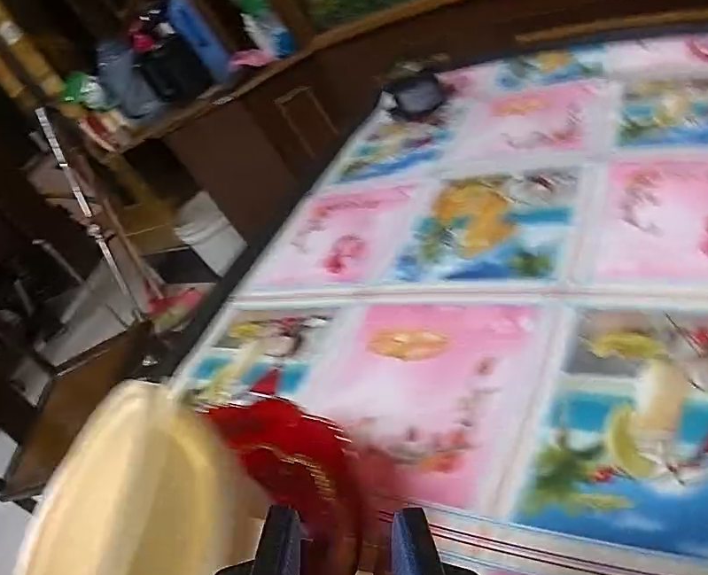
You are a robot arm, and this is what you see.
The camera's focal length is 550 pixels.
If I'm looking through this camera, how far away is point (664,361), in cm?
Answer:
23.5 cm
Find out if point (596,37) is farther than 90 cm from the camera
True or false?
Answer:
false
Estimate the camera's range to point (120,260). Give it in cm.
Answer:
227.1 cm
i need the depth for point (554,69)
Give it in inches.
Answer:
21.1 in
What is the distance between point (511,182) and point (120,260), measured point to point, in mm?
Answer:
2190 mm
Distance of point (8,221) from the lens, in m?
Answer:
3.256 m
